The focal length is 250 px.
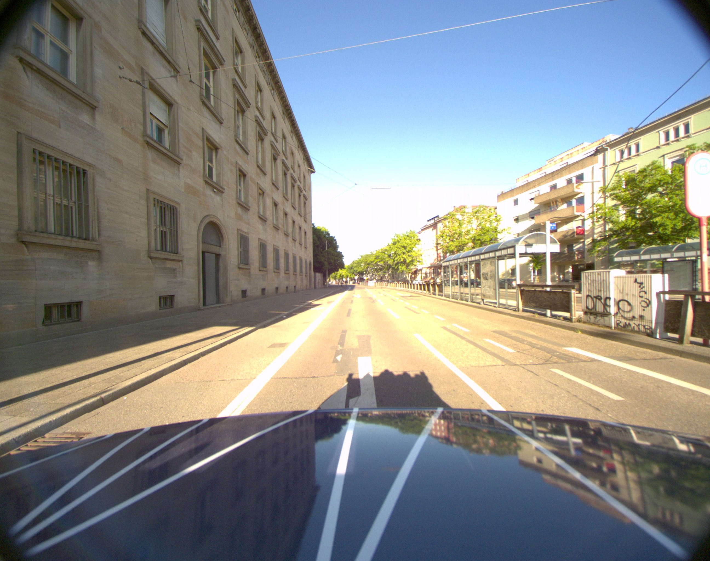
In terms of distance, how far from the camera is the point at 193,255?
1132cm

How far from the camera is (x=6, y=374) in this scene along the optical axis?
14.2 feet

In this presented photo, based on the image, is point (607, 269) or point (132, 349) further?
point (607, 269)

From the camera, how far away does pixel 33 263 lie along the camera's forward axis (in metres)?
5.74

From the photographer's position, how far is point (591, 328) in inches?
260

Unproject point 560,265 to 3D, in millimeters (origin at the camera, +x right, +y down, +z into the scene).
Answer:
(27706, -2386, 33782)

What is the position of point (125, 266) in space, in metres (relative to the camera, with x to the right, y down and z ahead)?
(-7.43, -0.55, 8.02)

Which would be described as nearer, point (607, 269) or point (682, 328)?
point (682, 328)

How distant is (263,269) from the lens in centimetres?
1920

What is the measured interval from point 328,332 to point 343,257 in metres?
62.4

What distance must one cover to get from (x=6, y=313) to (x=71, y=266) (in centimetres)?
162

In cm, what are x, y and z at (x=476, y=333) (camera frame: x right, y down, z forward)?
(349, 146, 725)

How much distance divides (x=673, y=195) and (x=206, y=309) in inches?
1423

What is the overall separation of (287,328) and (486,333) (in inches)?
259

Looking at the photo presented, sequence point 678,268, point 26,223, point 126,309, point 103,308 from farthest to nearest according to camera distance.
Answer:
point 678,268 → point 126,309 → point 103,308 → point 26,223

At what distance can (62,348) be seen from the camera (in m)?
5.83

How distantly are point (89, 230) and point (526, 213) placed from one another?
46.3m

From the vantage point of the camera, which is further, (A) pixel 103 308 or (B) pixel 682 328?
(A) pixel 103 308

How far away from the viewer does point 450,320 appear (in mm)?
9541

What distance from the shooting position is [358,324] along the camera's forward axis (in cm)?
934

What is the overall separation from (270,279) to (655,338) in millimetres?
20970

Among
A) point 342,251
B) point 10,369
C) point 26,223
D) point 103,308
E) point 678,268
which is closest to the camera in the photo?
point 10,369

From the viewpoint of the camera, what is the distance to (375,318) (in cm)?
1060
